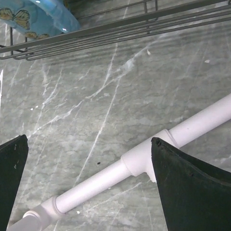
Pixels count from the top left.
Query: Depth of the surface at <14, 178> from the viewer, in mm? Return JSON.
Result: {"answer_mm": 120}
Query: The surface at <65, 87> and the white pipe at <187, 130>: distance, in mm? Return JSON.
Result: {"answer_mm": 190}
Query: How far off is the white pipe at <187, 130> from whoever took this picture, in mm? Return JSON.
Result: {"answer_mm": 257}
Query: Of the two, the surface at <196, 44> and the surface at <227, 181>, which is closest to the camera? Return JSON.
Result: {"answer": "surface at <227, 181>"}
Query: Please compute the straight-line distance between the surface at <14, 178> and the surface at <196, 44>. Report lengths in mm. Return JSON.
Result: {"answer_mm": 272}
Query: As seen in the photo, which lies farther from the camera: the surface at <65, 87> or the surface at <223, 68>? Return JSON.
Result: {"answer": "surface at <65, 87>"}
